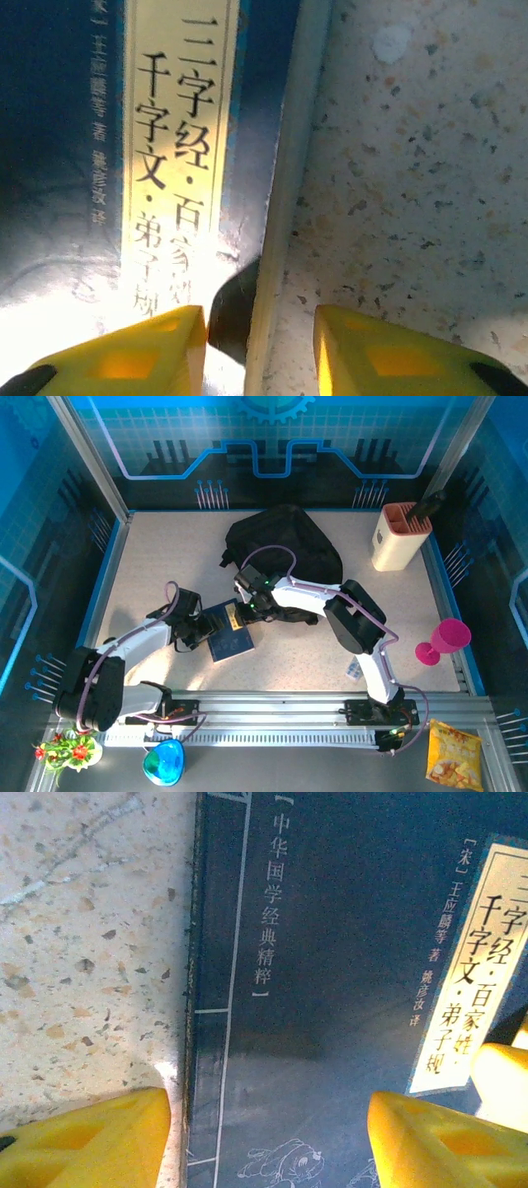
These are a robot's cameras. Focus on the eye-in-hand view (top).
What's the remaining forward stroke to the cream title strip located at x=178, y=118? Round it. ~2 cm
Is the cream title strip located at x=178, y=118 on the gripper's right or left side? Left
